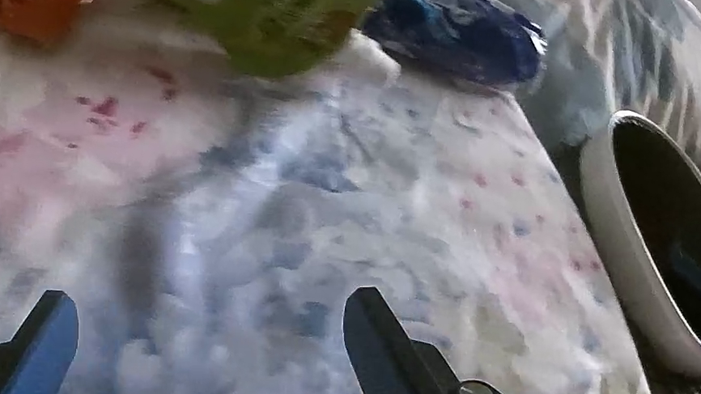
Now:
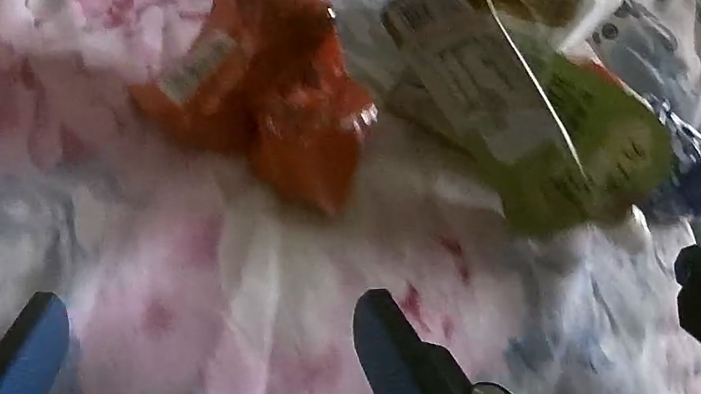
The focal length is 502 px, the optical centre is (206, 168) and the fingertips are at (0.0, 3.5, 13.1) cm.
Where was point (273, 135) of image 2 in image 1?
out of view
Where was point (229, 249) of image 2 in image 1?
out of view
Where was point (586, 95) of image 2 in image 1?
out of view
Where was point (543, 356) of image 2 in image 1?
[246, 160]
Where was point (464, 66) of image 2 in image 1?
out of view
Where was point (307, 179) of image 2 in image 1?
[29, 23]
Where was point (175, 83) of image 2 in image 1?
out of view
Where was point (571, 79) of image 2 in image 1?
out of view
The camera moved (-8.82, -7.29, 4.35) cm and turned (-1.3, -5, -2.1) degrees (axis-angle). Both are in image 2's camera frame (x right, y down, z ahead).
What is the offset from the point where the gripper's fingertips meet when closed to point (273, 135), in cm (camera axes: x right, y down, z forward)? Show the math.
Match in image 1: out of view, so can't triangulate
Estimated depth ~ 16.1 cm
Right of the camera = (x - centre x) * depth / focal length = (273 - 206) * 16.1 / 502 = 2.1 cm
Down from the camera = (y - centre y) * depth / focal length = (135 - 168) * 16.1 / 502 = -1.1 cm
Offset = (right, down, depth) - fingertips = (2.1, -1.1, 16.1) - (0.0, 3.5, 13.1) = (2.1, -4.6, 3.0) cm
Between the fingers? no
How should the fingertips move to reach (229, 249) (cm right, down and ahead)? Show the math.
Match in image 1: out of view, so can't triangulate
Estimated depth ~ 15.2 cm
Right of the camera = (x - centre x) * depth / focal length = (229 - 206) * 15.2 / 502 = 0.7 cm
Down from the camera = (y - centre y) * depth / focal length = (249 - 168) * 15.2 / 502 = 2.5 cm
Offset = (right, down, depth) - fingertips = (0.7, 2.5, 15.2) - (0.0, 3.5, 13.1) = (0.7, -1.0, 2.1) cm
Between the fingers? no
